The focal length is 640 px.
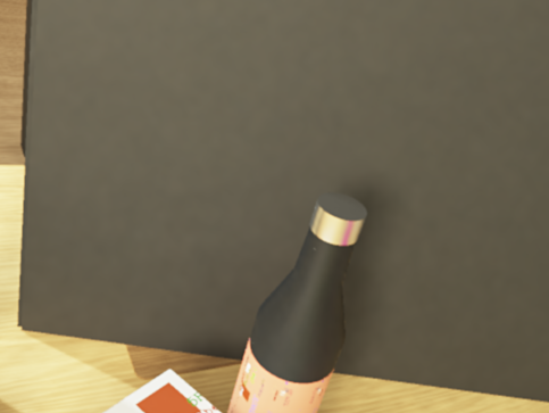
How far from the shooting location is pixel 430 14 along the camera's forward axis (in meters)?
0.41

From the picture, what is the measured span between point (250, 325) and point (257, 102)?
0.671ft

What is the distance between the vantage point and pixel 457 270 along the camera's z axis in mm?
528

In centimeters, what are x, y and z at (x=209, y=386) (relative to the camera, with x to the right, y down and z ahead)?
(-5.4, 15.1, 54.0)

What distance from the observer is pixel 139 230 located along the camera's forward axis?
0.49 meters

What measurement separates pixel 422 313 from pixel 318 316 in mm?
190

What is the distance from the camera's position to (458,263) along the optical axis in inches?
20.62

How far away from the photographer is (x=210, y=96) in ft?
1.43

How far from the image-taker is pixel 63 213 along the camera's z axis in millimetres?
481

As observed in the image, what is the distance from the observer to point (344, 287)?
1.744ft

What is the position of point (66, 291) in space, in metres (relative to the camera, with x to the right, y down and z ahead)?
(-0.168, 0.069, 0.520)

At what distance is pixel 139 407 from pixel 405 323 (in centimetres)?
24.6

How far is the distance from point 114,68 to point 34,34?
53 millimetres

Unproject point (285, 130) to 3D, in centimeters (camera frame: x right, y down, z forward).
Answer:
(0.8, -5.4, 45.3)

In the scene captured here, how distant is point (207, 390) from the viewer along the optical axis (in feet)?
1.76

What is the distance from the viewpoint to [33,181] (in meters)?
0.47
